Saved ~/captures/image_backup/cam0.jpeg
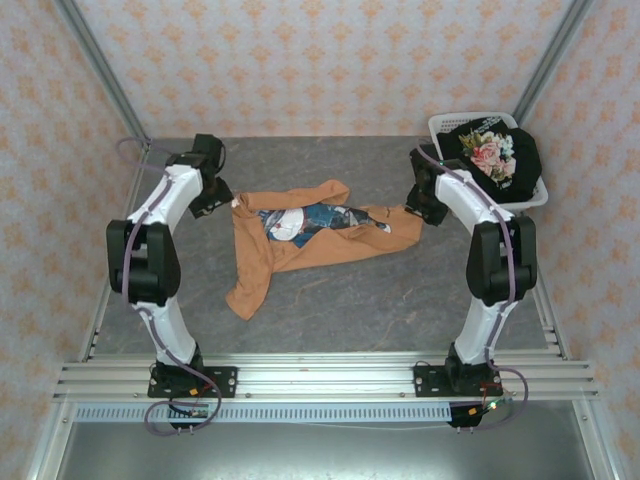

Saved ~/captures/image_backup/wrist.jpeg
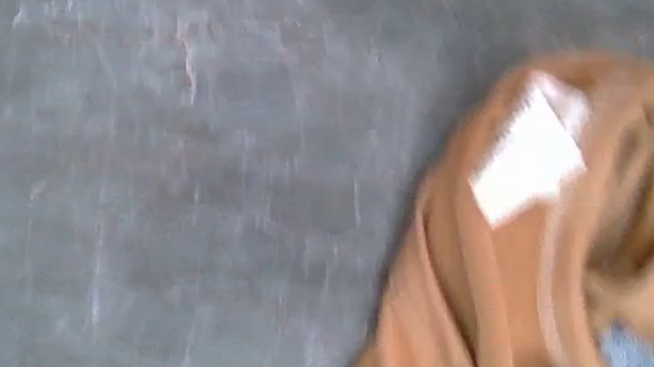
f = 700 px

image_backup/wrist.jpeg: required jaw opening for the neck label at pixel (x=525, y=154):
0.018m.
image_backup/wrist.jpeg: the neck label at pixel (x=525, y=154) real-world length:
0.036m.
